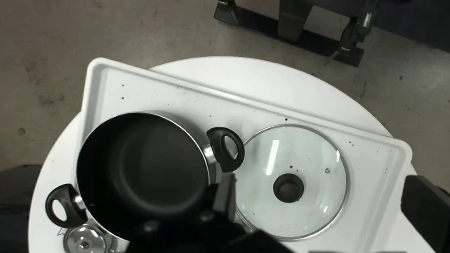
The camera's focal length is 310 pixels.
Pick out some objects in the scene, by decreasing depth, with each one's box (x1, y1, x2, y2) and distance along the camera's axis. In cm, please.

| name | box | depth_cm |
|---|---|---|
| black cooking pot | [45, 112, 244, 240] | 65.8 |
| glass pot lid | [234, 125, 349, 240] | 59.7 |

